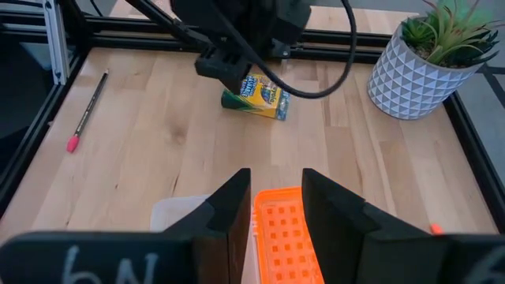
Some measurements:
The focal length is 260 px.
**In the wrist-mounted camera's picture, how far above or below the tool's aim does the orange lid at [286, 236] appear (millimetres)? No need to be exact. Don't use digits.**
one hundred eighty-six millimetres down

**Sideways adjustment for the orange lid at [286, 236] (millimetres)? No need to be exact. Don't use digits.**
thirty-six millimetres right

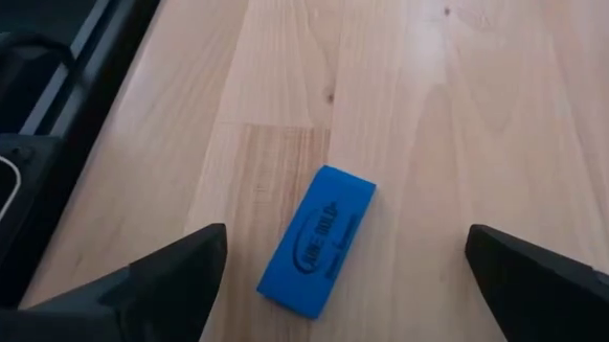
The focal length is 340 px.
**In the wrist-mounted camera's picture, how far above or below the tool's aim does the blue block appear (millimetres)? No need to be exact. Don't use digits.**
six millimetres up

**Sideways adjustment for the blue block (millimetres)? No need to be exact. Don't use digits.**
eleven millimetres left

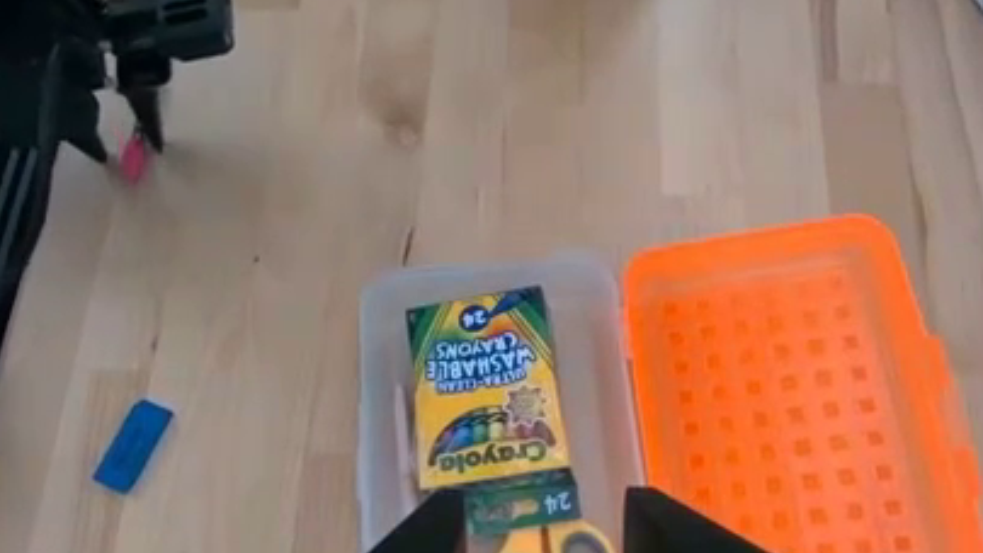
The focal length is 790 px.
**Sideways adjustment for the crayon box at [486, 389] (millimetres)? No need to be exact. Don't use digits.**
three millimetres left

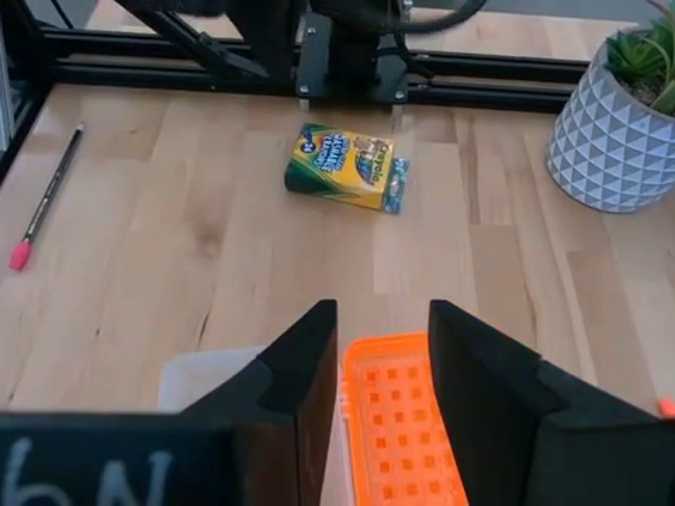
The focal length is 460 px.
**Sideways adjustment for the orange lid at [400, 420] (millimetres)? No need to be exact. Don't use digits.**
thirty-six millimetres right

